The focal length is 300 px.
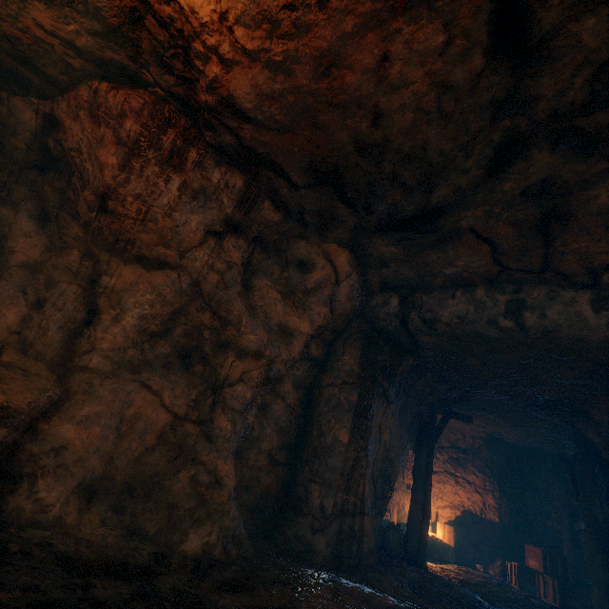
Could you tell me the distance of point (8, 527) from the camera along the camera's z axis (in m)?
2.66

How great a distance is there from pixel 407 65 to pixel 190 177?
9.94ft

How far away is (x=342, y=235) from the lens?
5281 millimetres

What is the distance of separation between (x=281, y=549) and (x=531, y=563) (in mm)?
9797

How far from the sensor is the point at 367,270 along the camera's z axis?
643cm

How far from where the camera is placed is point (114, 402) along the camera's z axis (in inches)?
154

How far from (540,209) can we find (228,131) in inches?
176

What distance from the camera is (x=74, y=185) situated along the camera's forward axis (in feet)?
14.8

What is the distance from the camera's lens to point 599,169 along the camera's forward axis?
146 inches

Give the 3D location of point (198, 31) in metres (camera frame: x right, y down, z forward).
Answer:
(-1.05, -2.69, 3.00)

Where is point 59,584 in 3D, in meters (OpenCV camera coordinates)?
(-1.69, 1.93, 2.10)

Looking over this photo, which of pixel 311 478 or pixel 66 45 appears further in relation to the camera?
pixel 311 478

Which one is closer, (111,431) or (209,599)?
(209,599)

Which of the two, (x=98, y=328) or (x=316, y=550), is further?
(x=316, y=550)

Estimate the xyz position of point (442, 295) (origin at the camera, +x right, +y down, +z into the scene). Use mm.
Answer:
(2858, -188, 6328)

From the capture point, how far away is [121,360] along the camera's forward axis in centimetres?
442

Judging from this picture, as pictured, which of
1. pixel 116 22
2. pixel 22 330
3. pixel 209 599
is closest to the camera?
pixel 209 599

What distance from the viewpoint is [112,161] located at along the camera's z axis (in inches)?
159

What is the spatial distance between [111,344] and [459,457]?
45.1 ft

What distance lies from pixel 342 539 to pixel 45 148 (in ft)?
26.6

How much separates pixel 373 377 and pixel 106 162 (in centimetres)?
618

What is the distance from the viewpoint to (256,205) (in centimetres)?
495

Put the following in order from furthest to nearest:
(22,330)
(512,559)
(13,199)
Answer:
(512,559)
(13,199)
(22,330)
